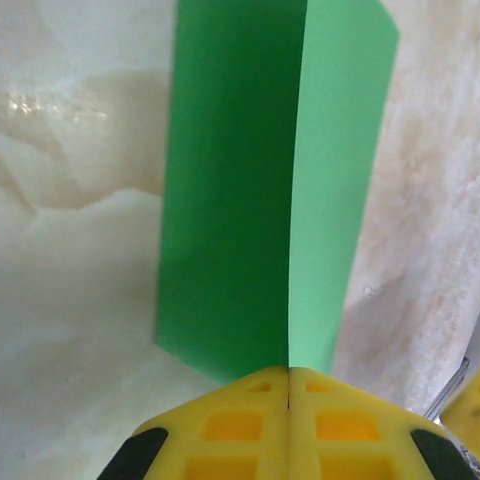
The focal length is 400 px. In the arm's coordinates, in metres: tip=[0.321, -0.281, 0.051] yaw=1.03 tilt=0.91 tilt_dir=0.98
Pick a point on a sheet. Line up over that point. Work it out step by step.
Sheet: pixel (263, 180)
Where the gripper would land: (242, 358)
Gap right in the picture ≈ 0.012 m
Gap up in the picture ≈ 0.044 m
Picture right, in the arm's axes = (cos(yaw), sin(yaw)) = (cos(1.03), sin(1.03)) = (0.515, 0.857)
Picture up, in the arm's axes = (-sin(yaw), cos(yaw)) = (-0.857, 0.515)
Move = gap right * picture right + gap up * picture up = 0.012 * (0.515, 0.857) + 0.044 * (-0.857, 0.515) = (-0.032, 0.033) m
Target = tip + move = (0.321, -0.281) + (-0.032, 0.033) = (0.289, -0.248) m
Length of the move = sqrt((-0.032)^2 + 0.033^2) = 0.046 m
Already lined up (within 0.02 m)? 0.046 >= 0.02, so no
